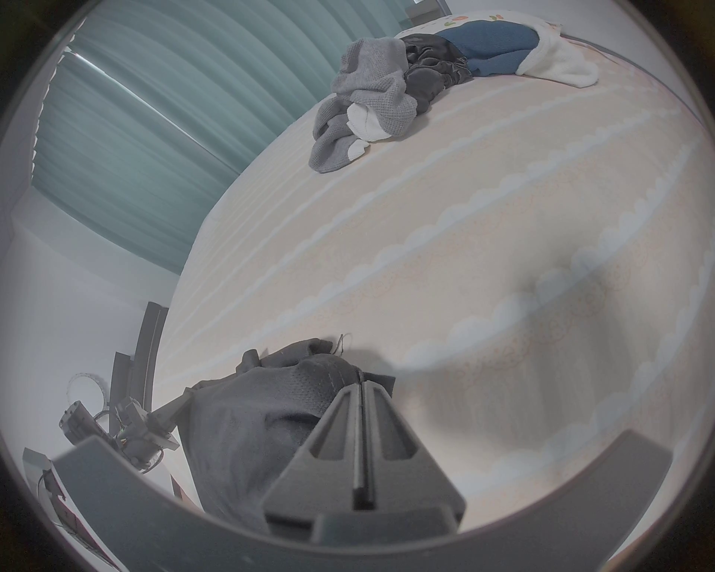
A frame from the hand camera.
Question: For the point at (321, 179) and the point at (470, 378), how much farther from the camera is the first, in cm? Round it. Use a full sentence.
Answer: The distance from the camera to the point at (321, 179) minus the distance to the point at (470, 378) comes out to 17 cm.

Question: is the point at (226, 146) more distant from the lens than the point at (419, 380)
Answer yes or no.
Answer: Yes.

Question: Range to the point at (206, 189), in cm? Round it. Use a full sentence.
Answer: The estimated depth of the point at (206, 189) from the camera is 122 cm.

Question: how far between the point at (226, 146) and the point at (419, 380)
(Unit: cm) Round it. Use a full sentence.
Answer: distance from the point at (226, 146) to the point at (419, 380) is roughly 168 cm

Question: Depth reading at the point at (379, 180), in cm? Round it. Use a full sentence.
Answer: The distance between the camera and the point at (379, 180) comes out to 19 cm.

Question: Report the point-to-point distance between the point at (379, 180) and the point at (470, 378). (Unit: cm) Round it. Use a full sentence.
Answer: distance from the point at (379, 180) to the point at (470, 378) is roughly 19 cm

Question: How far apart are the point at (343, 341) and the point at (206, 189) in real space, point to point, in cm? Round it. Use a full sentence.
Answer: The real-world distance between the point at (343, 341) and the point at (206, 189) is approximately 183 cm.

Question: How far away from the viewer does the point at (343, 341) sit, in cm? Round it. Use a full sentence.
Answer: The point at (343, 341) appears at a camera distance of 14 cm.

